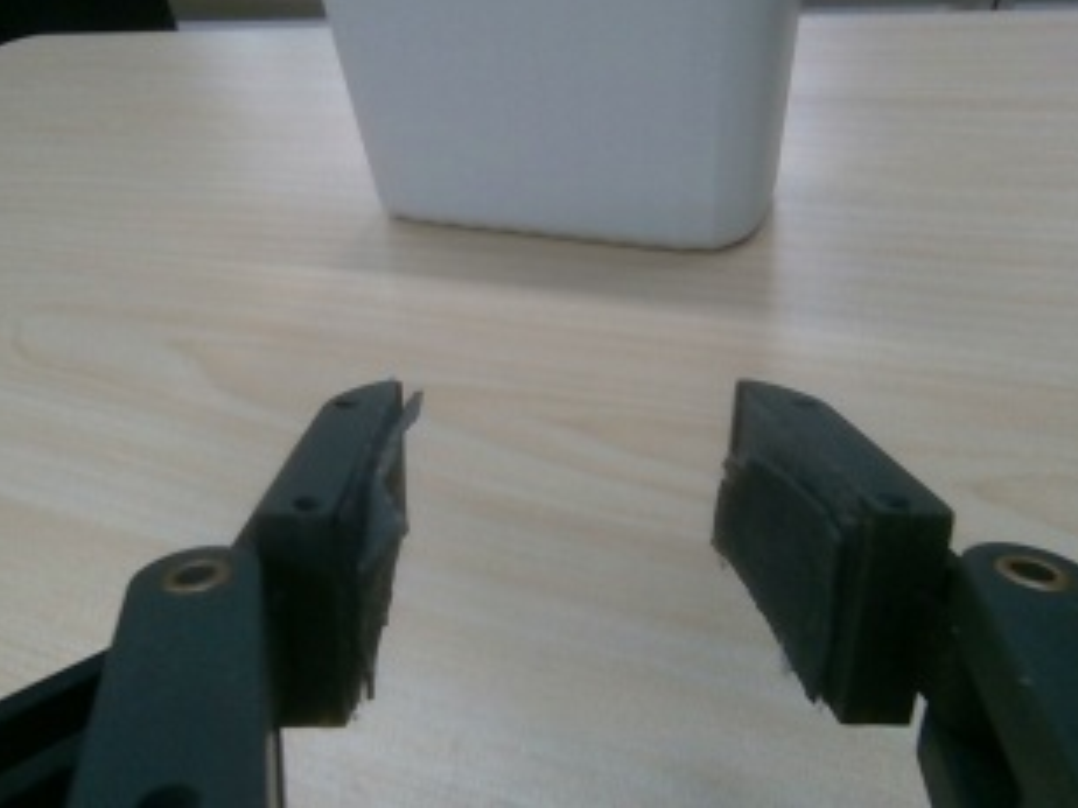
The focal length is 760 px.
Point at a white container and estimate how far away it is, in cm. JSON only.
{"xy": [568, 92], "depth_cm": 22.1}
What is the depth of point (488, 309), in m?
0.24
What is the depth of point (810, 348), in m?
0.21
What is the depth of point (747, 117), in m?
0.21
